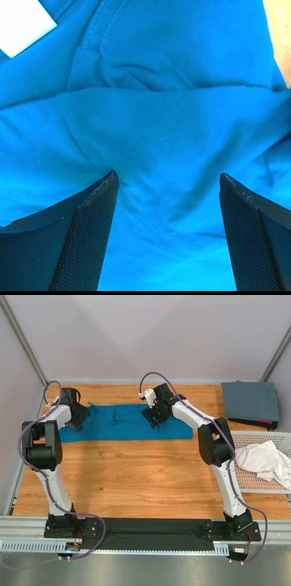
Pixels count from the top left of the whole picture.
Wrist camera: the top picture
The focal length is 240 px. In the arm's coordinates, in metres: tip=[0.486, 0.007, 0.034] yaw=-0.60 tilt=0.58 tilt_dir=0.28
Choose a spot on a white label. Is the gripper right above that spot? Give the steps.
White label: pixel (11, 21)
Going straight down, the gripper lands at: (159, 168)
Gap right in the picture ≈ -0.068 m
Gap up in the picture ≈ 0.088 m
Picture right, in the arm's axes = (cos(yaw), sin(yaw)) = (cos(-0.60), sin(-0.60)) = (0.825, -0.565)
Picture up, in the arm's axes = (-sin(yaw), cos(yaw)) = (0.565, 0.825)
Move = gap right * picture right + gap up * picture up = -0.068 * (0.825, -0.565) + 0.088 * (0.565, 0.825) = (-0.006, 0.111) m
Goal = tip + move = (0.486, 0.007) + (-0.006, 0.111) = (0.480, 0.118) m
Length of the move = sqrt((-0.006)^2 + 0.111^2) = 0.111 m
Lined up (within 0.02 m)? 0.111 >= 0.02, so no
